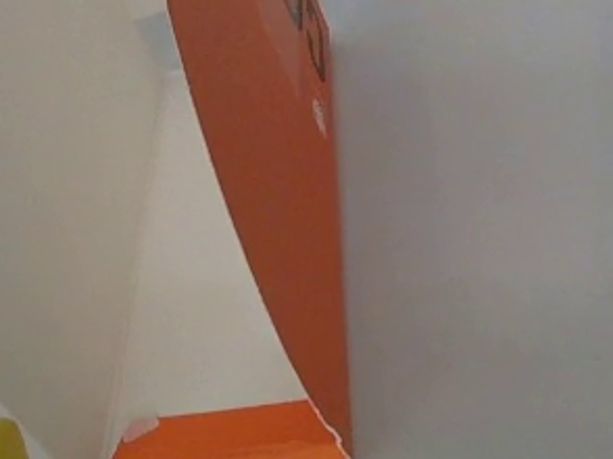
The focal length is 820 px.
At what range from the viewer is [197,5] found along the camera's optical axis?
5.33 inches

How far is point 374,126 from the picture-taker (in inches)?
8.76

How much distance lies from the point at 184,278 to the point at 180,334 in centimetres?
1.6

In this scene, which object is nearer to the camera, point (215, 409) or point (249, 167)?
point (249, 167)

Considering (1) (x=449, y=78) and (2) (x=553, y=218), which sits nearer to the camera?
(2) (x=553, y=218)

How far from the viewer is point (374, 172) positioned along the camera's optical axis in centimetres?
21.3

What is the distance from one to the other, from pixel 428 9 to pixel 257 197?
123 mm

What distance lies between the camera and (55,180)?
0.626 ft

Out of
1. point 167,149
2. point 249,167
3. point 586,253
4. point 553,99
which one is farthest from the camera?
point 167,149

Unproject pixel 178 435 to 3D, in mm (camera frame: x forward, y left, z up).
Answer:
(181, 26, -43)

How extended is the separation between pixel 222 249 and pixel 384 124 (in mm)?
55

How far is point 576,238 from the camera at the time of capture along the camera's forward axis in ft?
0.613

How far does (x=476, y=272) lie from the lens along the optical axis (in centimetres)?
18.9

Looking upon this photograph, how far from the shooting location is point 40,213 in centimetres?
18.3

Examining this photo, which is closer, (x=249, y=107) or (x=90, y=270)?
(x=249, y=107)

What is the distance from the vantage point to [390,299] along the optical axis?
0.626 feet

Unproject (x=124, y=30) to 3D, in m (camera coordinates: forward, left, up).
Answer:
(0.229, 0.049, 0.055)

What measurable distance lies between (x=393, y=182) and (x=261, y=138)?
62 millimetres

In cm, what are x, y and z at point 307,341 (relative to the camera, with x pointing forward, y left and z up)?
(15.9, -0.1, -2.1)

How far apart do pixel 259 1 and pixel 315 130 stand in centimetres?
4.0

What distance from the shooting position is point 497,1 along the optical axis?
0.240 m

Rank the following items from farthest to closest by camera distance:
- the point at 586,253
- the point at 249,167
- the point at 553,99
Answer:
the point at 553,99
the point at 586,253
the point at 249,167

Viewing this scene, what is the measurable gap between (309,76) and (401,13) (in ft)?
0.196
